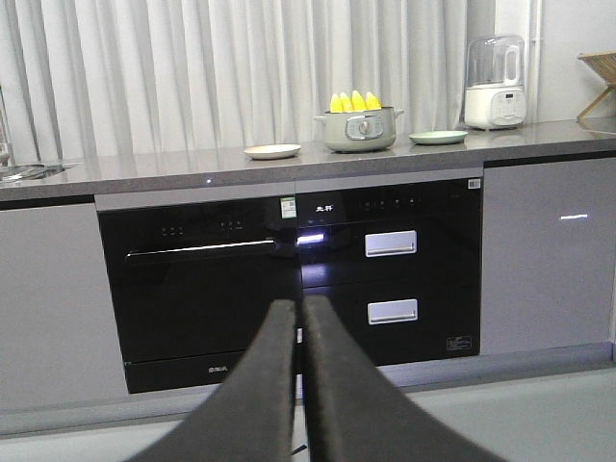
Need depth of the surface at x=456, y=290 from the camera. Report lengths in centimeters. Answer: 158.8cm
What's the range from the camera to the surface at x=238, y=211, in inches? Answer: 57.1in
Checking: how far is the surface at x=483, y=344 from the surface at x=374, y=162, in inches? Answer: 29.5in
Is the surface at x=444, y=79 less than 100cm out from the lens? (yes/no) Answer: No
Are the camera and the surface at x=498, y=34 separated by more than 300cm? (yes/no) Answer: No
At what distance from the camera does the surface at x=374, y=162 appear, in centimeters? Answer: 144.2cm
